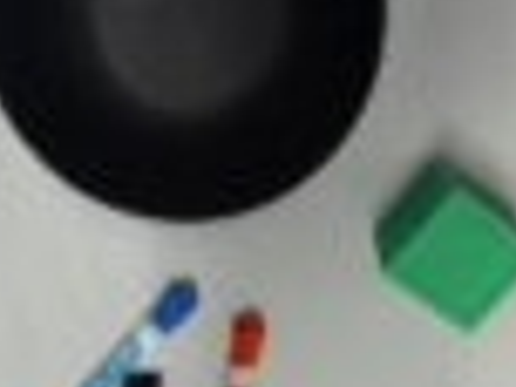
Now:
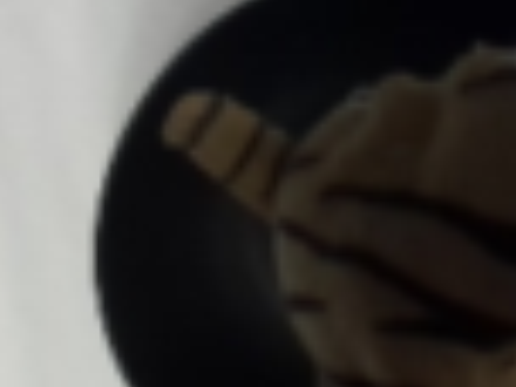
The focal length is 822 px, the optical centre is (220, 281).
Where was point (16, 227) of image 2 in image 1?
out of view
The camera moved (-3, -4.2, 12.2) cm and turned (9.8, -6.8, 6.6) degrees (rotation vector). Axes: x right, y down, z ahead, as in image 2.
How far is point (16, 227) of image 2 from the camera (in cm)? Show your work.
In image 1: out of view, so can't triangulate
Depth by eye ≈ 31.4 cm
